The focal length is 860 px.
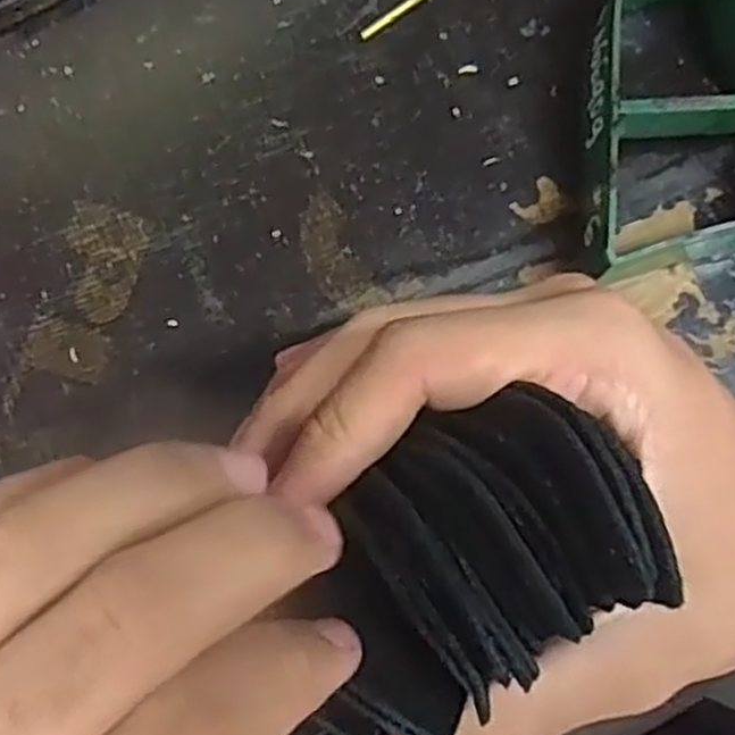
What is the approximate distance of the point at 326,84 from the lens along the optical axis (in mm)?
268

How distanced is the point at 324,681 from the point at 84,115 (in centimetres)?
18.9

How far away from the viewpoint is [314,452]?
0.17 m

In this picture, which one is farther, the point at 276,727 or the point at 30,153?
the point at 30,153

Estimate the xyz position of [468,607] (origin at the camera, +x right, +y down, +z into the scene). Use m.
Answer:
(0.018, 0.043, 0.158)

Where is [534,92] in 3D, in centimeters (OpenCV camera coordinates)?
(5.3, -8.8, 27.4)

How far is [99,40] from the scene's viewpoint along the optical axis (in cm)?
26.5

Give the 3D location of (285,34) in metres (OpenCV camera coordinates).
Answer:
(-0.026, -0.107, 0.270)

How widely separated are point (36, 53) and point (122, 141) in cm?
4.1

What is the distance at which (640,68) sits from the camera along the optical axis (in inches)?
11.02

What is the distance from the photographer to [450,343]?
0.554ft

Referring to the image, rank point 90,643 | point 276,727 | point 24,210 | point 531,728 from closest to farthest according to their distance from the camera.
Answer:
point 90,643 → point 276,727 → point 531,728 → point 24,210

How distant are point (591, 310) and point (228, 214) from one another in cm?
12.4

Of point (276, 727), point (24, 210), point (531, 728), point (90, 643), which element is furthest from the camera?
point (24, 210)

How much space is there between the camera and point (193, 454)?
0.15 m

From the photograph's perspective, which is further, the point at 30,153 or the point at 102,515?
the point at 30,153

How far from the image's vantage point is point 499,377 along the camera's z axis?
0.17 meters

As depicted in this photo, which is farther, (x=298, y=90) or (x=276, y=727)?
(x=298, y=90)

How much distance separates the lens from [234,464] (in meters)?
0.15

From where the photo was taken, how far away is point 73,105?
26.0 cm

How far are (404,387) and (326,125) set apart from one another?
0.13 meters

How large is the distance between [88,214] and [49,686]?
17.0 cm

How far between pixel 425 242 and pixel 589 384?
0.324ft
